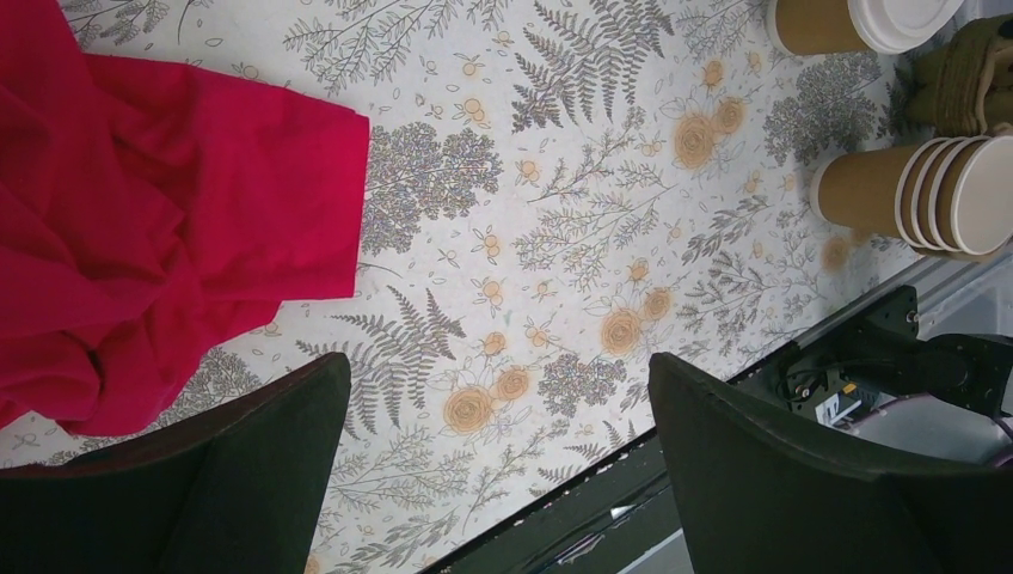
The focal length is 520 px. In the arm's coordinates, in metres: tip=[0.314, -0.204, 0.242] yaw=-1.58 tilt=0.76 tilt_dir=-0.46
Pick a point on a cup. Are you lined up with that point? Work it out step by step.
Cup: at (855, 182)
Where the gripper would land if lowered straight down: (379, 255)
Offset right in the image ≈ 0.401 m
Offset up in the image ≈ 0.053 m
Image right, in the arm's axes = (cos(yaw), sin(yaw)) = (cos(-1.58), sin(-1.58)) = (-0.009, -1.000)
Image up, in the arm's axes = (-sin(yaw), cos(yaw)) = (1.000, -0.009)
Move = offset right × image right + offset up × image up = 0.401 × (-0.009, -1.000) + 0.053 × (1.000, -0.009) = (0.049, -0.401) m
Goal = tip + move = (0.314, -0.204) + (0.049, -0.401) = (0.363, -0.605) m
Length of the move = √(0.049² + (-0.401)²) = 0.404 m
Lined up (within 0.02 m)? 0.404 ≥ 0.02, so no
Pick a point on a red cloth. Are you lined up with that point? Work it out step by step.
Red cloth: at (184, 172)
Where the gripper would land if lowered straight down: (379, 255)
Offset right in the image ≈ -0.110 m
Offset up in the image ≈ 0.056 m
Image right, in the arm's axes = (cos(yaw), sin(yaw)) = (cos(-1.58), sin(-1.58)) = (-0.009, -1.000)
Image up, in the arm's axes = (-sin(yaw), cos(yaw)) = (1.000, -0.009)
Move = offset right × image right + offset up × image up = -0.110 × (-0.009, -1.000) + 0.056 × (1.000, -0.009) = (0.057, 0.109) m
Goal = tip + move = (0.314, -0.204) + (0.057, 0.109) = (0.371, -0.095) m
Length of the move = √(0.057² + 0.109²) = 0.123 m
Lined up (within 0.02 m)? 0.123 ≥ 0.02, so no
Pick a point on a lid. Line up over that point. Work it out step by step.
Lid: at (982, 197)
Where the gripper would land if lowered straight down: (379, 255)
Offset right in the image ≈ 0.422 m
Offset up in the image ≈ 0.041 m
Image right, in the arm's axes = (cos(yaw), sin(yaw)) = (cos(-1.58), sin(-1.58)) = (-0.009, -1.000)
Image up, in the arm's axes = (-sin(yaw), cos(yaw)) = (1.000, -0.009)
Move = offset right × image right + offset up × image up = 0.422 × (-0.009, -1.000) + 0.041 × (1.000, -0.009) = (0.037, -0.422) m
Goal = tip + move = (0.314, -0.204) + (0.037, -0.422) = (0.351, -0.626) m
Length of the move = √(0.037² + (-0.422)²) = 0.424 m
Lined up before moving (within 0.02 m)? 0.424 ≥ 0.02, so no
